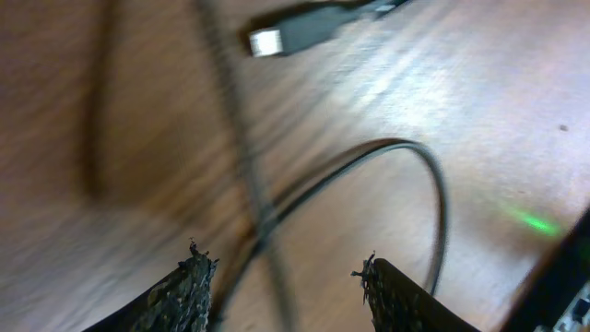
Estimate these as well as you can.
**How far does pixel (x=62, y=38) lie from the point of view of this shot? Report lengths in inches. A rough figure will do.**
about 3in

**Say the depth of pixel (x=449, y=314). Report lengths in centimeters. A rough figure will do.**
about 6cm

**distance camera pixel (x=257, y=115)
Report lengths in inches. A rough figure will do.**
about 4in

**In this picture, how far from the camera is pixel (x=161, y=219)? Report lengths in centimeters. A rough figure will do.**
about 10cm

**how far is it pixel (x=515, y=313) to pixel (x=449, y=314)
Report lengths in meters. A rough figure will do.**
about 0.33m

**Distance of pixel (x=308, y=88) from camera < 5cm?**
no

